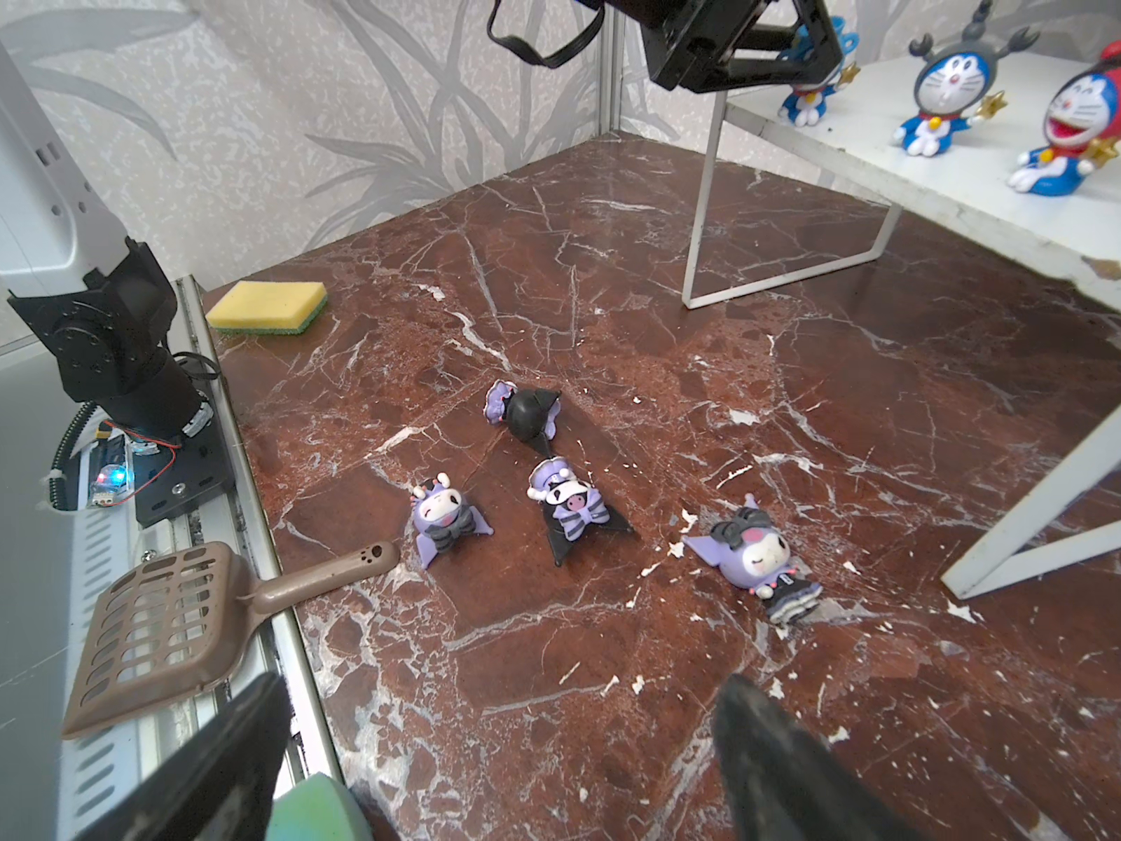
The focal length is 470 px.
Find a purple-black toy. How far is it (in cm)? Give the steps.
Pixel: (743, 547)
Edges: (733, 584), (787, 545)
Apparent size = sqrt((787 - 733)^2 + (584 - 545)^2) = 67 px
Real size ≈ 3.4 cm
Depth = focal length * real size / apparent size = 470 * 3.4 / 67 = 23.9 cm
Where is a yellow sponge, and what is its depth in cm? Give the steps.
Pixel: (262, 308)
Edges: (215, 305), (322, 309)
Apparent size = sqrt((322 - 215)^2 + (309 - 305)^2) = 107 px
Real size ≈ 12.6 cm
Depth = focal length * real size / apparent size = 470 * 12.6 / 107 = 55.3 cm
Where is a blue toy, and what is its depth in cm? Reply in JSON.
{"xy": [803, 106], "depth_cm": 28.9}
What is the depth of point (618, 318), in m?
0.46
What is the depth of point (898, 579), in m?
0.27
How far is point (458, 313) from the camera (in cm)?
50.5
